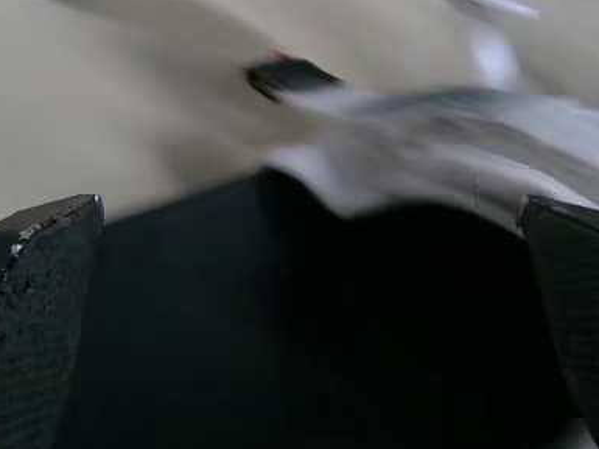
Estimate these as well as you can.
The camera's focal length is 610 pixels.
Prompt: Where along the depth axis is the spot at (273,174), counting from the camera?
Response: The spot at (273,174) appears at a camera distance of 0.165m.

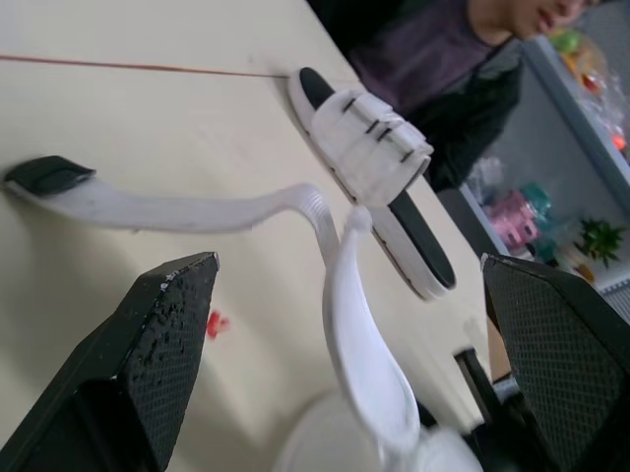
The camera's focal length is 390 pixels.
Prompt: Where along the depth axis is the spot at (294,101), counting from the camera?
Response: The spot at (294,101) appears at a camera distance of 0.361m.

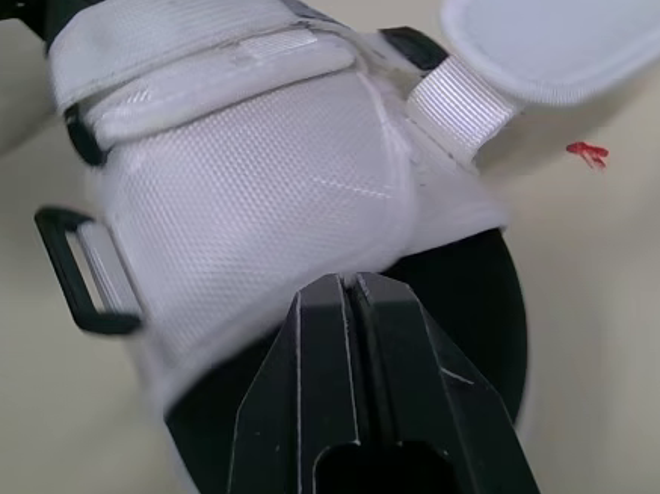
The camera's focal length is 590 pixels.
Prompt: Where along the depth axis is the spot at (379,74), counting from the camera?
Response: The spot at (379,74) appears at a camera distance of 0.149m.

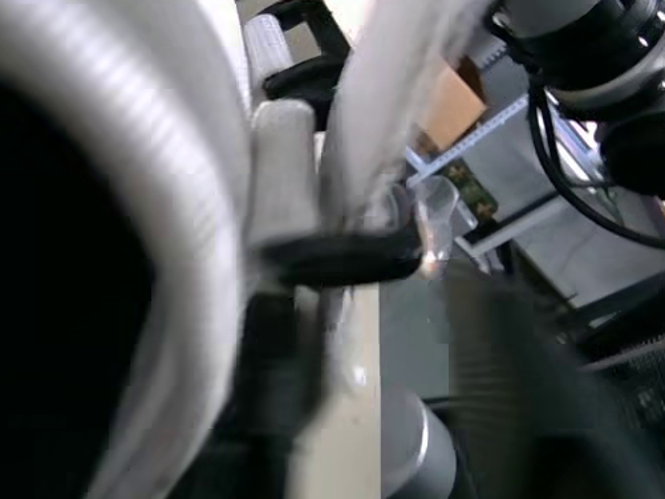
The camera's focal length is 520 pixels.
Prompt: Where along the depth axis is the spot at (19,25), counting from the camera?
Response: The spot at (19,25) appears at a camera distance of 0.048m.

